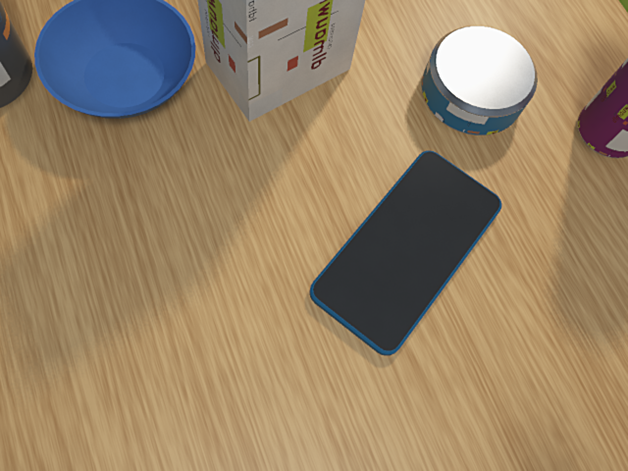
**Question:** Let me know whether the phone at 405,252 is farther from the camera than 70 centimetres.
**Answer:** no

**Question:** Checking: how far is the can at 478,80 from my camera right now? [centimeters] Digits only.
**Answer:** 45.5

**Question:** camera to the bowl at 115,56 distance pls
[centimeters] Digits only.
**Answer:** 47.2

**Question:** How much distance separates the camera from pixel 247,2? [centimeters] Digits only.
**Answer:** 34.9

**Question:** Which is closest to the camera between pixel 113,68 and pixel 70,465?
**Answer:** pixel 70,465

